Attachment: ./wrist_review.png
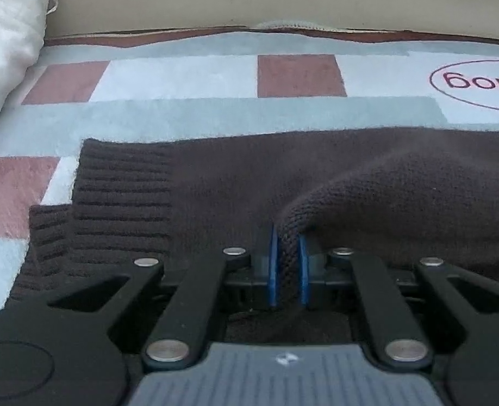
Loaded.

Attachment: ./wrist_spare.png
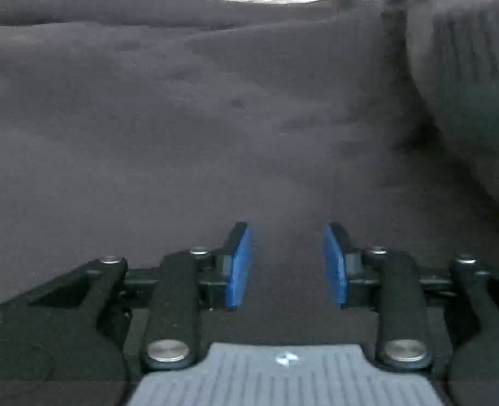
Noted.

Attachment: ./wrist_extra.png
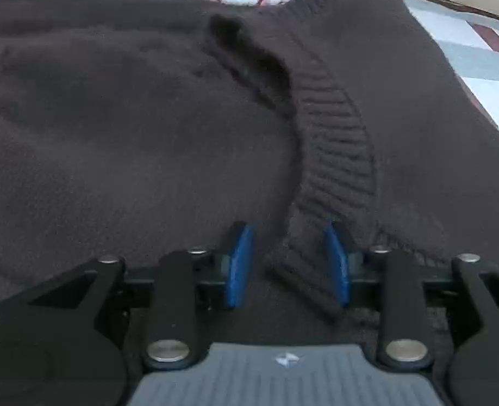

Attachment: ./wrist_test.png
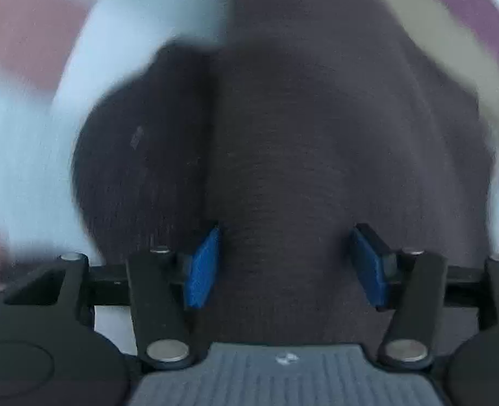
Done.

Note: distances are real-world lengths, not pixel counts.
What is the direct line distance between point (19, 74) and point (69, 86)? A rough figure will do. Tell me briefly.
Looks like 3 centimeters.
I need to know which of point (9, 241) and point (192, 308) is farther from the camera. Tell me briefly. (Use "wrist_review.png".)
It would be point (9, 241).
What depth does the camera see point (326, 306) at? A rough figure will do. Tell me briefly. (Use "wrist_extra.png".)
Looks like 15 centimeters.
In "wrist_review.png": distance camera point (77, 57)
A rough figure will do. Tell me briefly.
I'd estimate 36 centimeters.
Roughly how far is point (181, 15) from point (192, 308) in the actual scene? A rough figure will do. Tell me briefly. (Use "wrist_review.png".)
That's roughly 36 centimeters.
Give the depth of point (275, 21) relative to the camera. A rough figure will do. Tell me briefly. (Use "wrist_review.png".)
The camera is 37 centimeters from point (275, 21).
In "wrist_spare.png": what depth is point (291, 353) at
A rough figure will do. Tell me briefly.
7 centimeters.
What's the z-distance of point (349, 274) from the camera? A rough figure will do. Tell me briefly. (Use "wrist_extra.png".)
About 11 centimeters.
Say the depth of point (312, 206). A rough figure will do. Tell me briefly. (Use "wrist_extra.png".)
16 centimeters, roughly.
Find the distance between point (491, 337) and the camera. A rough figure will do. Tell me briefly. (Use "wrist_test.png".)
6 centimeters from the camera.
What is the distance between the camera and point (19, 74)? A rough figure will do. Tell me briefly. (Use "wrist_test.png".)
About 16 centimeters from the camera.
